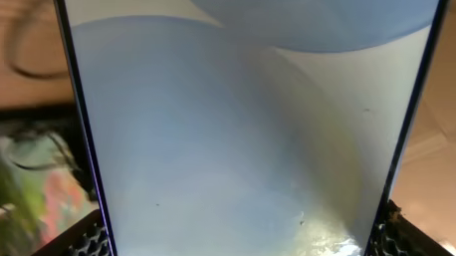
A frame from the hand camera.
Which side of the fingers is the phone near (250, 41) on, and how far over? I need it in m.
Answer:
0.005 meters right
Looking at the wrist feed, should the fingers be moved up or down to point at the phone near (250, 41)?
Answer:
up
